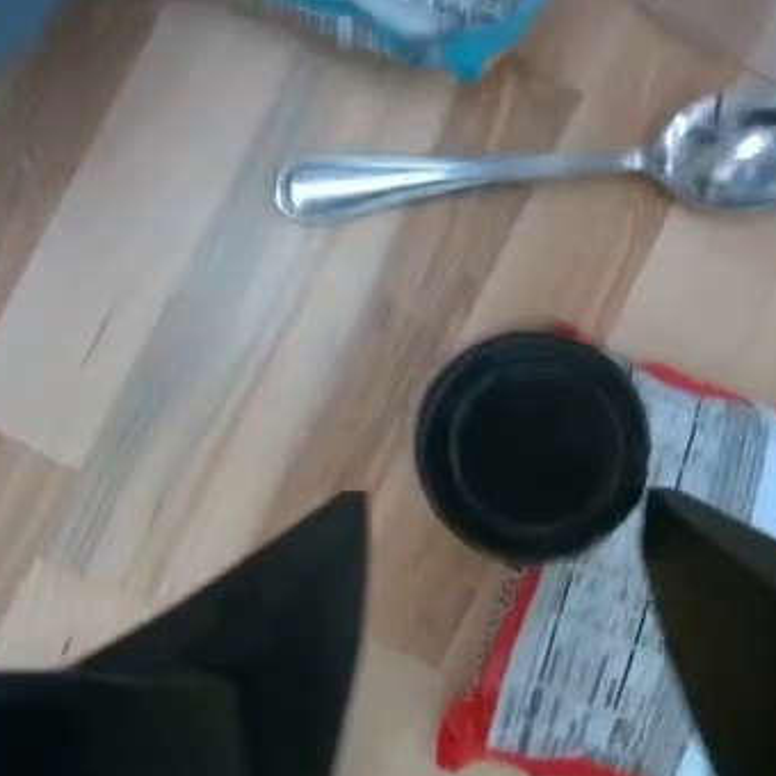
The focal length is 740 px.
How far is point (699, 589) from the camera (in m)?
0.088
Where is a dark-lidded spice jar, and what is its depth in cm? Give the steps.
Pixel: (532, 450)
Endpoints: (420, 483), (643, 408)
Apparent size = sqrt((643 - 420)^2 + (483 - 408)^2) = 235 px
True size ≈ 4.5 cm
Depth = focal length * true size / apparent size = 740 * 4.5 / 235 = 14.2 cm
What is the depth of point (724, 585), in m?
0.082
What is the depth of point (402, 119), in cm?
24.3
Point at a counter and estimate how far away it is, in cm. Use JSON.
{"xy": [58, 368], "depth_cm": 23.7}
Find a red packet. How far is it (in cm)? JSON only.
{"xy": [596, 644], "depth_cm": 20.9}
